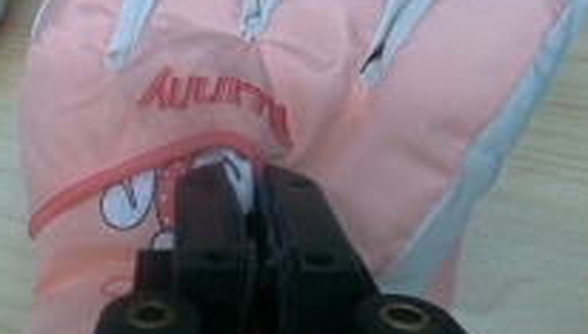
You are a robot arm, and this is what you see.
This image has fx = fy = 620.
### Tell me the distance from the camera to the spot at (x=87, y=78). Use cm. Round it. Leave out the unit.
13

### What distance separates the spot at (x=127, y=206) from the camera in cm? Round it. Leave out the unit.
12

### Which object lies further away from the lens, the spot at (x=252, y=178) or the spot at (x=107, y=329)?
spot at (x=252, y=178)

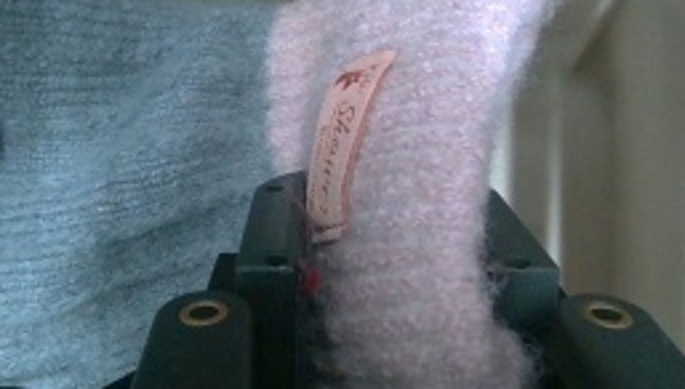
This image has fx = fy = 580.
### Tell me the distance from the camera to the spot at (x=550, y=243). Use cm. Round it. Leave out the unit.
15

### What distance separates the spot at (x=683, y=241) from the camera in cm? Round it. Leave out the unit.
14

### Which object lies further away from the lens, the spot at (x=665, y=169) or the spot at (x=486, y=145)?
spot at (x=665, y=169)

